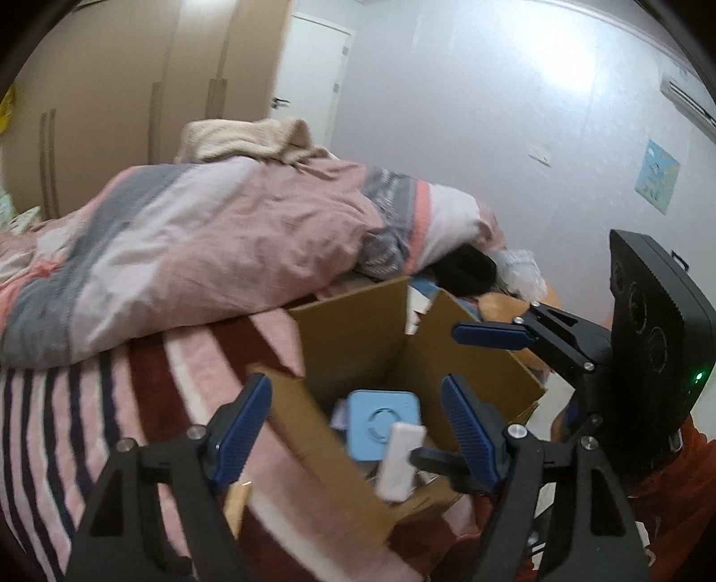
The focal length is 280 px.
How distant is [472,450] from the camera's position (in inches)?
3.07

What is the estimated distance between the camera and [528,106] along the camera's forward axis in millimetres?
1212

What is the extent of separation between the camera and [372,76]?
6.574 ft

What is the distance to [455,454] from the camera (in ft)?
0.364

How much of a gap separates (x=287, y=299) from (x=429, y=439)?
31.9cm

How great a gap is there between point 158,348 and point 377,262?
1.400 feet

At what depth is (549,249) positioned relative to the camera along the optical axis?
1481 millimetres

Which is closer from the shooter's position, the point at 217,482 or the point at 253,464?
the point at 217,482

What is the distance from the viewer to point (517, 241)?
1645 mm

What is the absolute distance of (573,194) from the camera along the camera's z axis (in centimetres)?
123.8

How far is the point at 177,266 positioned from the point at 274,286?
16.5 centimetres

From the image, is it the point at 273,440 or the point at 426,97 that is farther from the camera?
the point at 426,97

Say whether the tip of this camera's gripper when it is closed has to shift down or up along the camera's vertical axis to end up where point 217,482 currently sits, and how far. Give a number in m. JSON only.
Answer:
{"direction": "down", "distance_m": 0.017}

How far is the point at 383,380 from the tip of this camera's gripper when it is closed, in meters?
0.235

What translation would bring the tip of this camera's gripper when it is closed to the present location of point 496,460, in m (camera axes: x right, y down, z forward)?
(0.043, 0.012, -0.066)

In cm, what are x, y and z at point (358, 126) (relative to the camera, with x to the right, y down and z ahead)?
(3.3, -177.6, 235.6)

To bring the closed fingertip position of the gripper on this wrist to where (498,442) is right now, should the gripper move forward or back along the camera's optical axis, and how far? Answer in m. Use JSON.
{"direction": "back", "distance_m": 0.061}

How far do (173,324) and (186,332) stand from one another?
26 mm

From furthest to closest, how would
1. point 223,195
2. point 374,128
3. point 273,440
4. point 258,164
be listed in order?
point 374,128 > point 258,164 > point 223,195 > point 273,440

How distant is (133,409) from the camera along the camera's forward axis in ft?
0.821

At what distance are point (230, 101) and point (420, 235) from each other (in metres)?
1.802

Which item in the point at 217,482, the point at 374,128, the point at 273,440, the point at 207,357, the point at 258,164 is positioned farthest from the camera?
the point at 374,128

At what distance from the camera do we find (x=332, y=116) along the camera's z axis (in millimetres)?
2546

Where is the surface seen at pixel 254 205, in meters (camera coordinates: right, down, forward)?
(-0.231, -0.225, 0.575)

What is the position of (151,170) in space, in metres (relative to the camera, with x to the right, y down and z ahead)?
(-0.484, -0.314, 0.460)

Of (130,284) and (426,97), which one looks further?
(426,97)

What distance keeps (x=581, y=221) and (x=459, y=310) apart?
1758 millimetres
